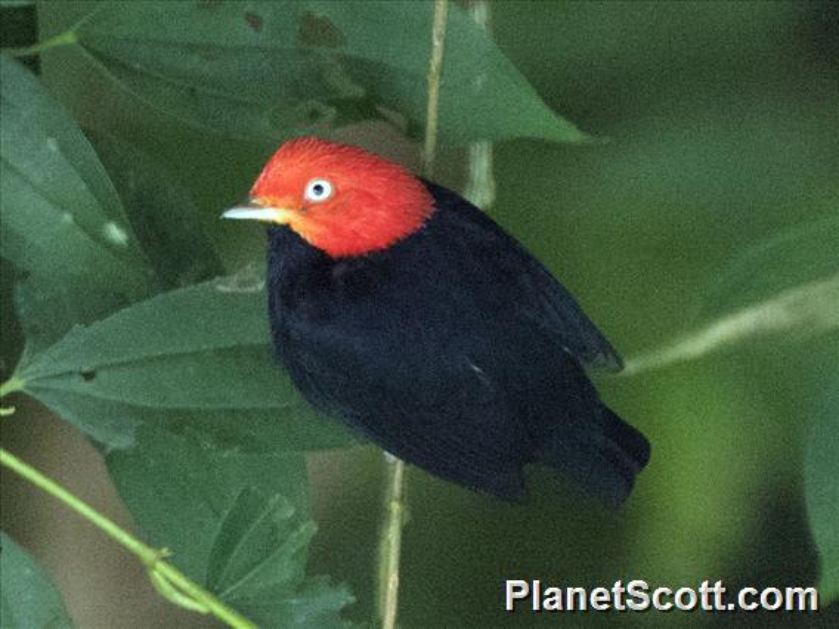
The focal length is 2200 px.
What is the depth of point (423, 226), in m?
0.445
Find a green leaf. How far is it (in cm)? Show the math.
Position in the image: (182, 374)
Edges: (31, 359), (347, 433)
Apparent size = sqrt((347 - 31)^2 + (433 - 359)^2) = 325 px
Actual size ≈ 6.4 cm
Depth = focal length * actual size / apparent size = 2200 * 6.4 / 325 = 43.3 cm
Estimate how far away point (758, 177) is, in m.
0.560
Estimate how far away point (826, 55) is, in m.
0.559
